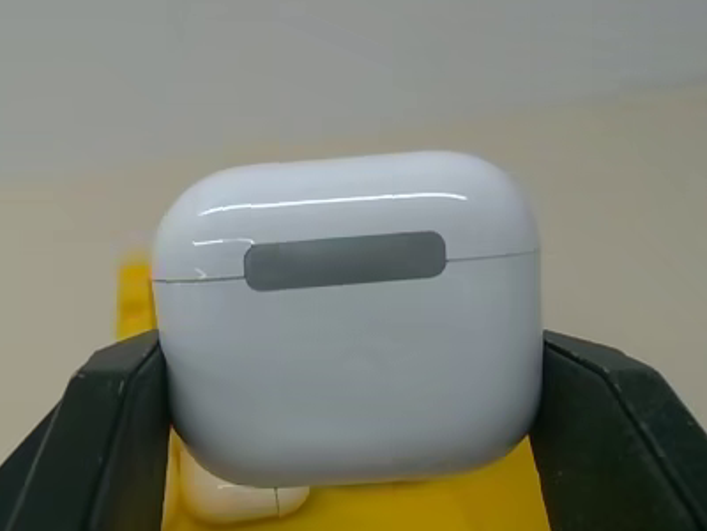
> What's the minimum gripper opening that fits around the closed white case? Measure in centimetres.
Approximately 4.7 cm.
> Depth of the closed white case from the viewer? Measure in centimetres.
Approximately 8.3 cm.
